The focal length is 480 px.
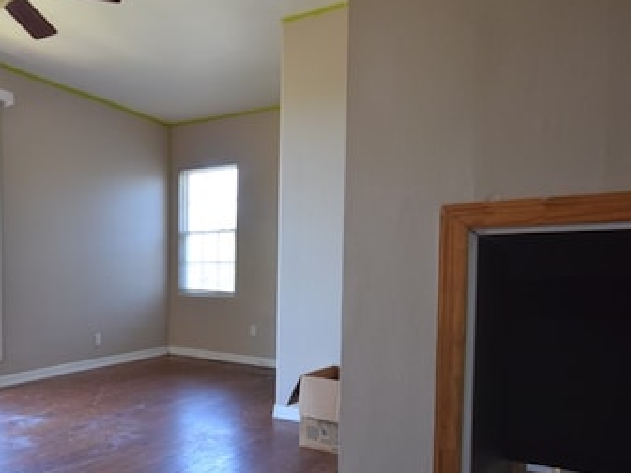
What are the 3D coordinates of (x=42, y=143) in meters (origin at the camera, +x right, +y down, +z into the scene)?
(-2.59, -0.89, 4.29)

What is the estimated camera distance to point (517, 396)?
230cm

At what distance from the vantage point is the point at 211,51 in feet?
13.2

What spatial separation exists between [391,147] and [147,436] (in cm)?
215

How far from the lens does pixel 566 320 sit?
2.25m

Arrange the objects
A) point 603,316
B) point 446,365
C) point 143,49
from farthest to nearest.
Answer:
point 143,49, point 603,316, point 446,365

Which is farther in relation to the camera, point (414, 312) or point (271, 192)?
point (271, 192)

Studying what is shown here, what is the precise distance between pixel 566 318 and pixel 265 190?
142 inches

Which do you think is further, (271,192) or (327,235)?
(271,192)

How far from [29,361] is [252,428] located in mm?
2450

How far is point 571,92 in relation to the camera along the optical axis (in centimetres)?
180

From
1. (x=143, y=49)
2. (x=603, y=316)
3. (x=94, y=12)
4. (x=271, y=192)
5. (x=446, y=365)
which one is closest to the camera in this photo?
(x=446, y=365)

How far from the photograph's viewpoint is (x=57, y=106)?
176 inches

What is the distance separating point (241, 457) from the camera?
253 centimetres

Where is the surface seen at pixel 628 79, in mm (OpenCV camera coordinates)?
(878, -437, 1741)

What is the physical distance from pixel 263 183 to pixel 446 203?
3.68 metres

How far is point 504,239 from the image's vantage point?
6.90 feet

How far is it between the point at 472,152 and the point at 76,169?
4050 mm

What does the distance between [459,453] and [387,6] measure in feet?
5.44

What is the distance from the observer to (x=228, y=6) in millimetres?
3378

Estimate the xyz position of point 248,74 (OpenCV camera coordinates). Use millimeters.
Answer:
(-651, -1440, 4569)

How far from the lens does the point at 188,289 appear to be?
5.72 metres

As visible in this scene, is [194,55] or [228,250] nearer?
[194,55]
